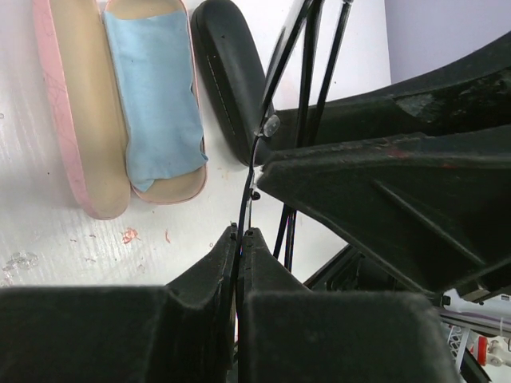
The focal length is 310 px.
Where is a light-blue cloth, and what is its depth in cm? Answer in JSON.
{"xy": [152, 55], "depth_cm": 24.0}
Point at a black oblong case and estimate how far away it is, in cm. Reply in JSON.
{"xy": [227, 59], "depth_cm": 27.6}
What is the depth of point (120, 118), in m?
0.242
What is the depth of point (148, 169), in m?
0.241
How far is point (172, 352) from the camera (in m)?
0.039
